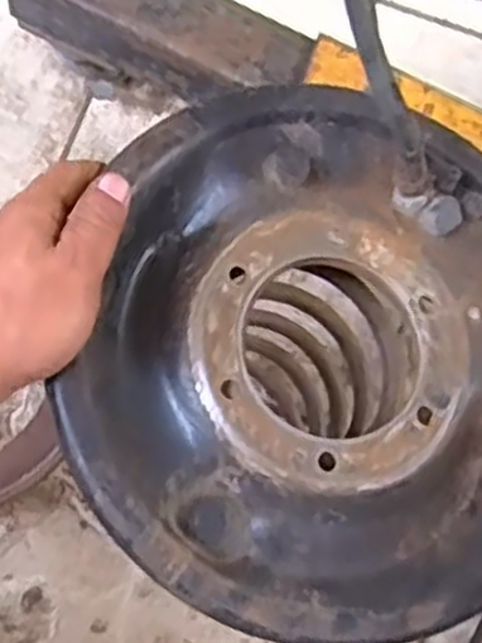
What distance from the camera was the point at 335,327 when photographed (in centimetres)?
57.7

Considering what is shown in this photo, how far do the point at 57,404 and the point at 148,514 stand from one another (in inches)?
2.46

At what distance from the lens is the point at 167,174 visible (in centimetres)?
45.3

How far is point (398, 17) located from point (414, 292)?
47.9cm

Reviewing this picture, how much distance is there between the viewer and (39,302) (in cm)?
38.0

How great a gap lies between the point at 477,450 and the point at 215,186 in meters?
0.188

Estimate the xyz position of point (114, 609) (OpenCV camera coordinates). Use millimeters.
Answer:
(-96, 218, 692)

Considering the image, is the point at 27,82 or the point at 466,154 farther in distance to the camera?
the point at 27,82

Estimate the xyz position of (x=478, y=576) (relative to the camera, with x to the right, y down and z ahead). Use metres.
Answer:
(0.108, 0.117, 0.429)

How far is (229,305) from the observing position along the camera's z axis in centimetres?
44.2

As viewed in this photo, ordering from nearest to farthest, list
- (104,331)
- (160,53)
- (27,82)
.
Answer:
(104,331) → (160,53) → (27,82)

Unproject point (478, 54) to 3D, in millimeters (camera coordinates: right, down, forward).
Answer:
(218, -245, 859)

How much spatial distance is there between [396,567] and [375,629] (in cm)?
3.9

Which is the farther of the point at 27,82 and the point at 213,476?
the point at 27,82

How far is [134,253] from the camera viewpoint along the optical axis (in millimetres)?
449

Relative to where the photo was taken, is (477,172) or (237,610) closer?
(237,610)

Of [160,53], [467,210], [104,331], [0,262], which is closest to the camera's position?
[0,262]

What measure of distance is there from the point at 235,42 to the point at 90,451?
0.369m

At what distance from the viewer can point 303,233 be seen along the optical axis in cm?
46.4

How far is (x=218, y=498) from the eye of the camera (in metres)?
0.432

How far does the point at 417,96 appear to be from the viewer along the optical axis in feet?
2.154

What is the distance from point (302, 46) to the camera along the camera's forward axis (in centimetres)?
65.9

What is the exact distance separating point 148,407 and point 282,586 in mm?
102
